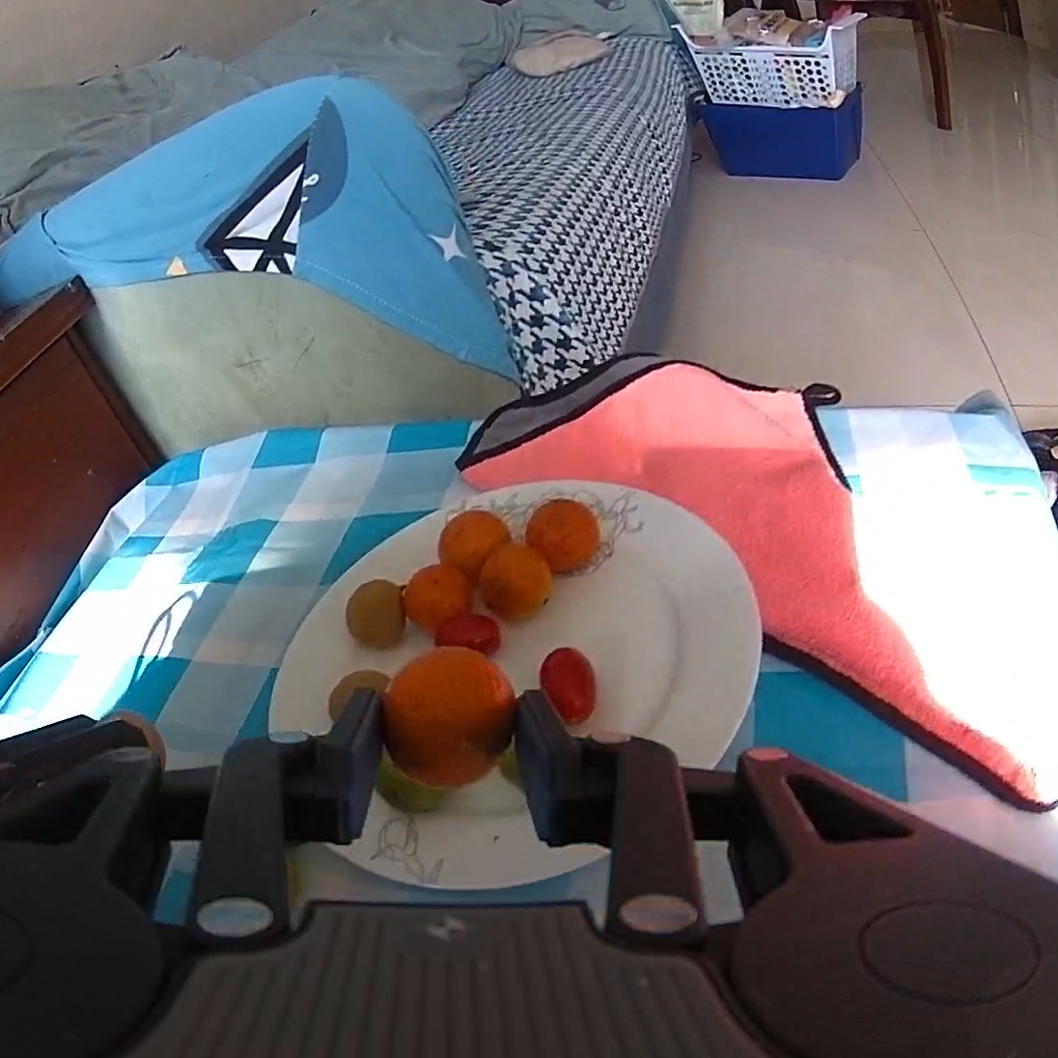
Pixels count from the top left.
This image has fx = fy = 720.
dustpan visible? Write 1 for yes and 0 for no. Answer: 0
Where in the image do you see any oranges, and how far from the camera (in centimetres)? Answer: (504, 555), 29.7 centimetres
